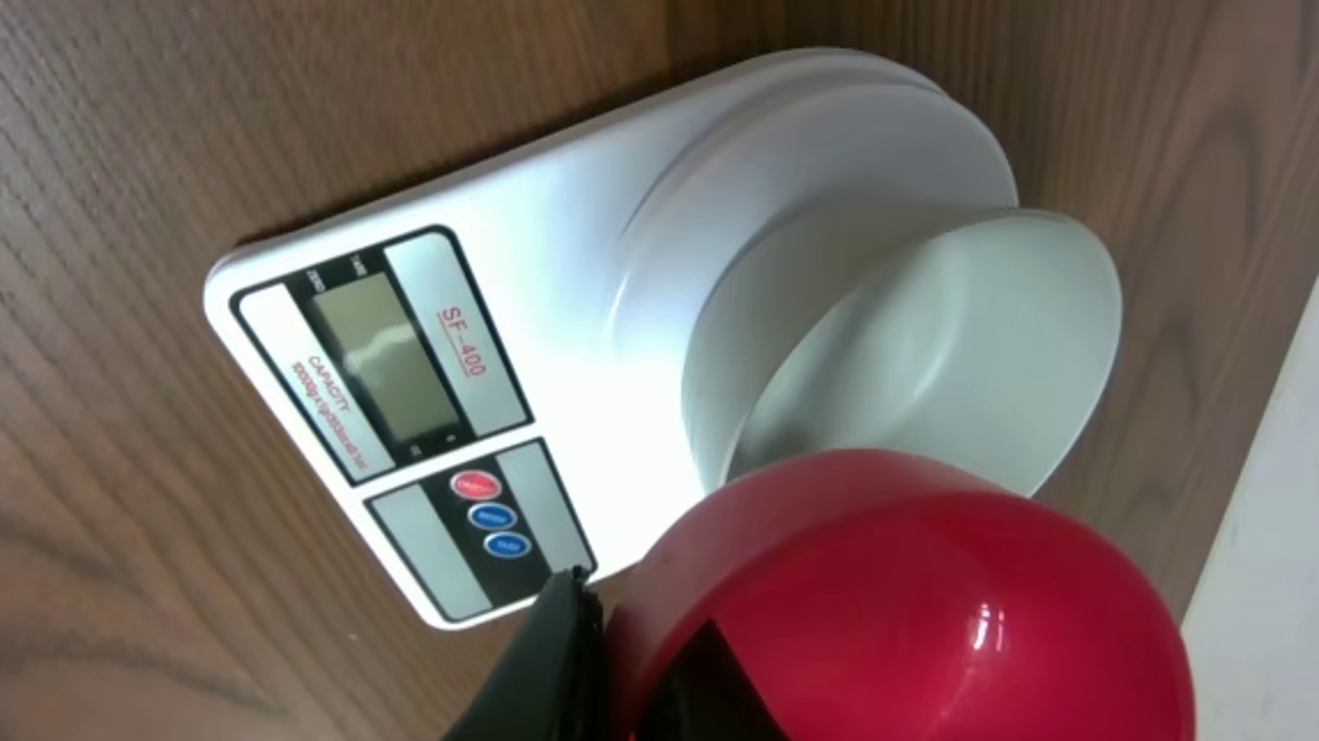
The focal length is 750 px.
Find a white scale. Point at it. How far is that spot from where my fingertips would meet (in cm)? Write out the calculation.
Where the fingertips would meet: pixel (618, 618), depth ≈ 9.5 cm
White scale: pixel (744, 281), depth ≈ 18.3 cm
Ahead = object depth - fingertip depth = 18.3 - 9.5 = 8.8 cm
Right of the fingertips ≈ 3.0 cm
Down from the fingertips ≈ -5.1 cm
Total distance = sqrt(ahead^2 + right^2 + down^2) = sqrt(8.8^2 + 3.0^2 + (-5.1)^2) = 10.6 cm
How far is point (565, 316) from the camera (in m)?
0.200
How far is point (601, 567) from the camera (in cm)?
26.3
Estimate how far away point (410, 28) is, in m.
0.172
